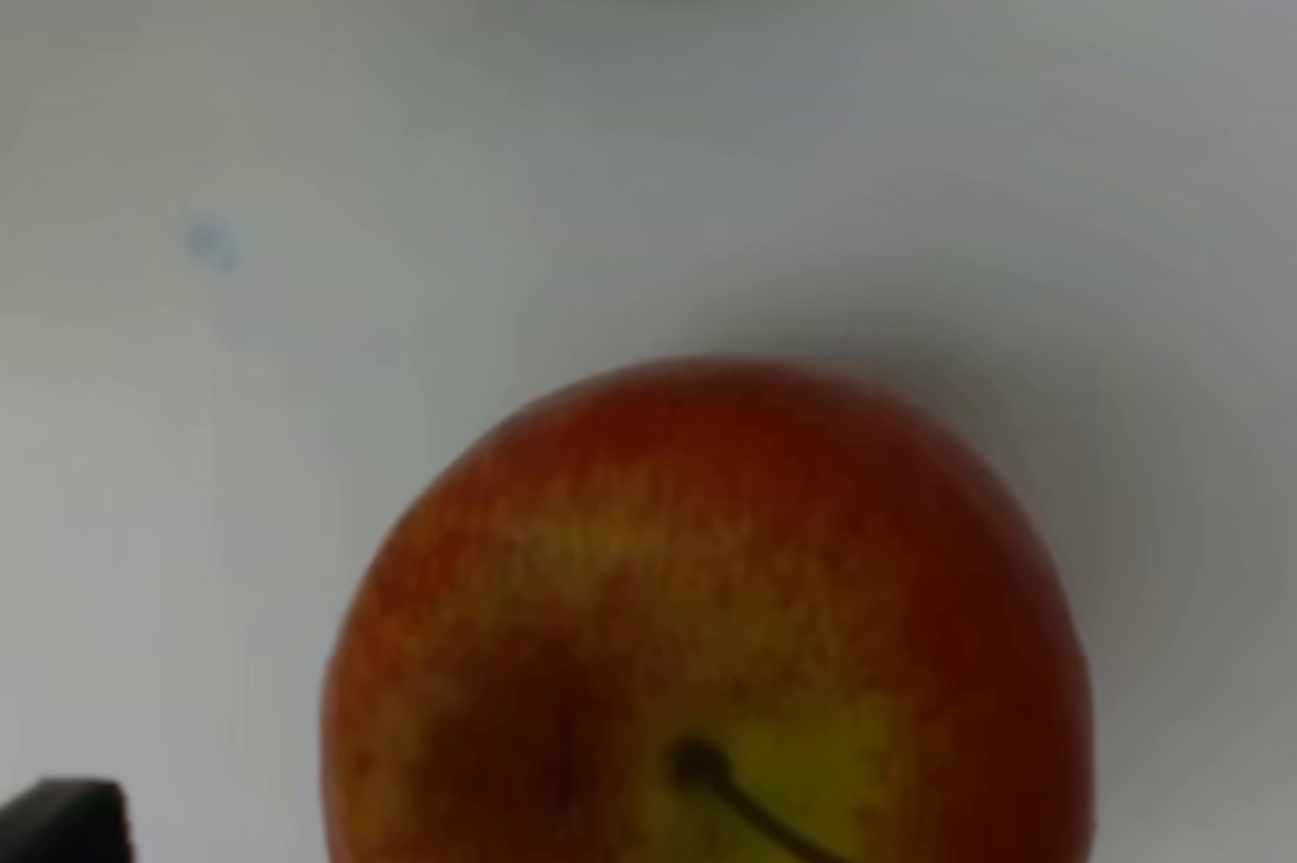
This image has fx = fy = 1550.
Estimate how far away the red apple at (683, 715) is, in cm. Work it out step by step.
True span ≈ 7.3 cm
Endpoints: (324, 715), (1089, 715)
Apparent span = 1089 − 324 = 765 px
Distance = focal length × true span / apparent span = 1550 × 7.3 / 765 = 14.8 cm
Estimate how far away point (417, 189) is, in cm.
20.8
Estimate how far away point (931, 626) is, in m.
0.140
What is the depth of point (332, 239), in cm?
21.0
